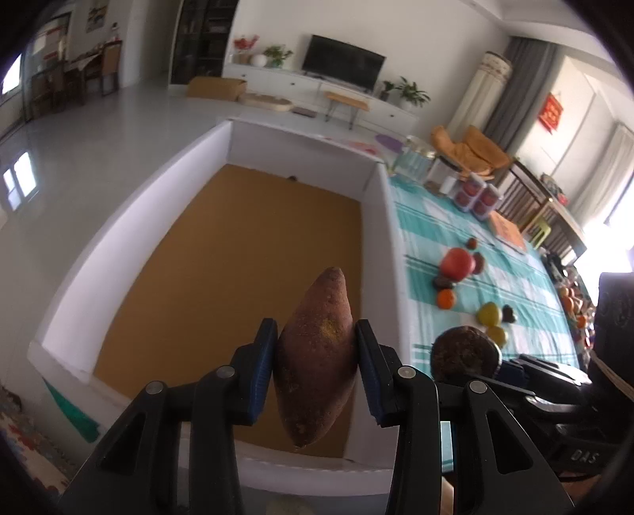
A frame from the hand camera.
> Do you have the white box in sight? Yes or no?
yes
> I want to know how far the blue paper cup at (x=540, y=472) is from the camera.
I can't see the blue paper cup here.
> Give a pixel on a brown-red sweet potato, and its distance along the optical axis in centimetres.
(x=315, y=353), 9.8 centimeters
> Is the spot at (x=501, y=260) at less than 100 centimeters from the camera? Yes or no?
yes
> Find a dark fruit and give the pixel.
(x=466, y=353)
